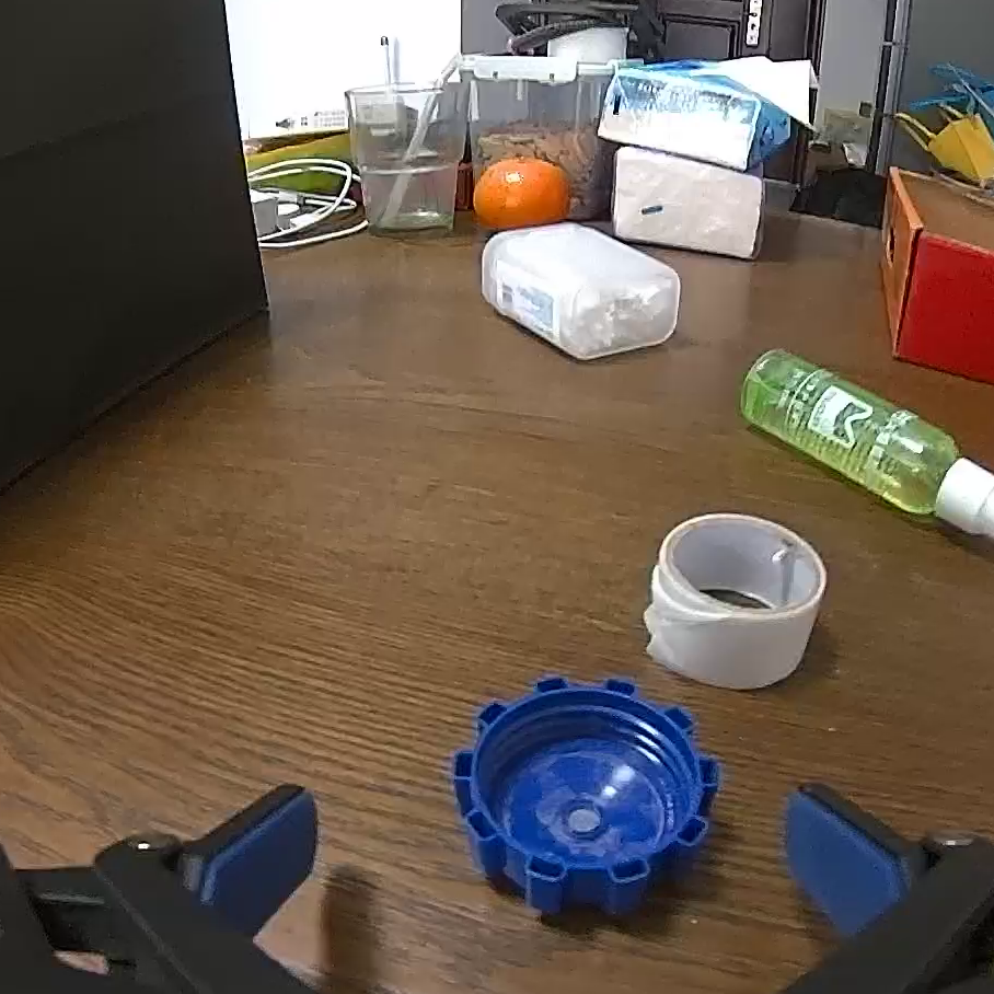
the blue cap at pixel 587,790 span across: 5 centimetres.
camera range to the blue cap at pixel 587,790: 18 centimetres.
